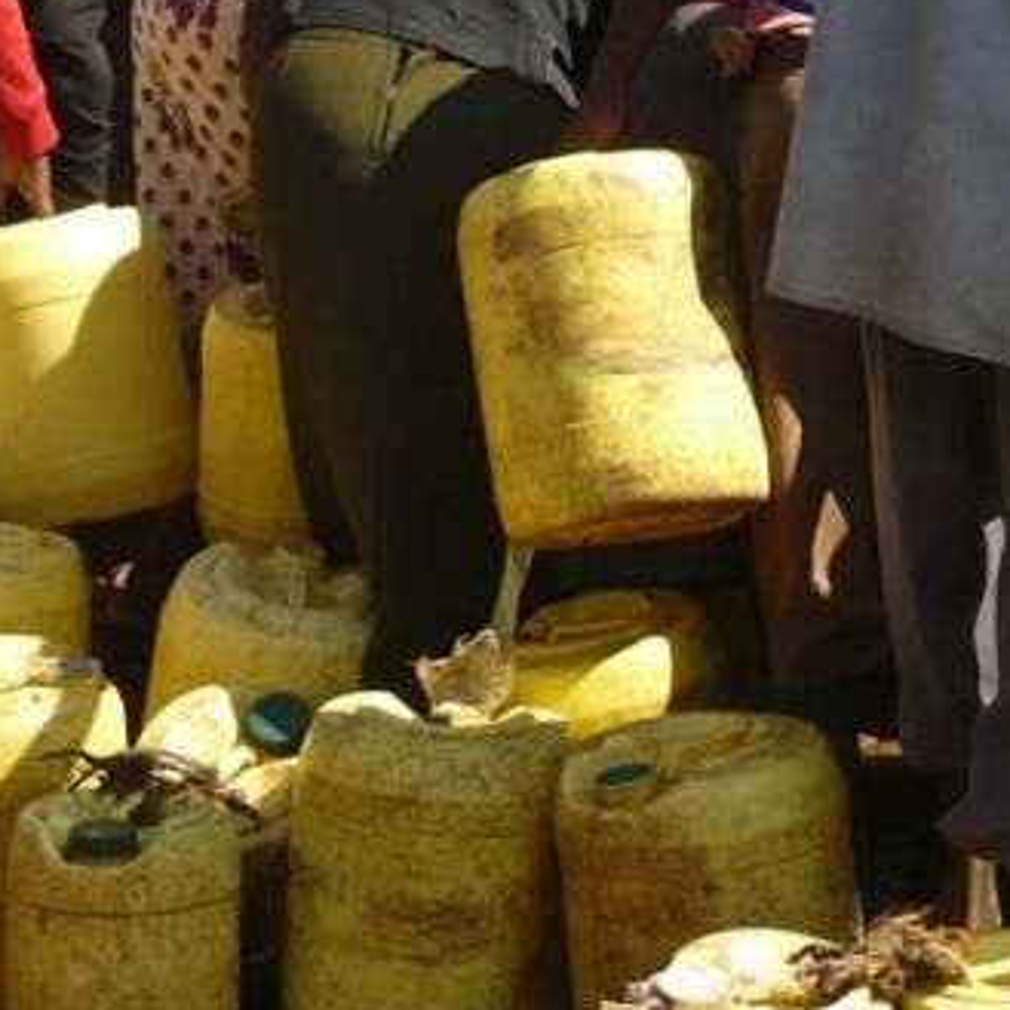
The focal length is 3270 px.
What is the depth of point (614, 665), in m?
4.793
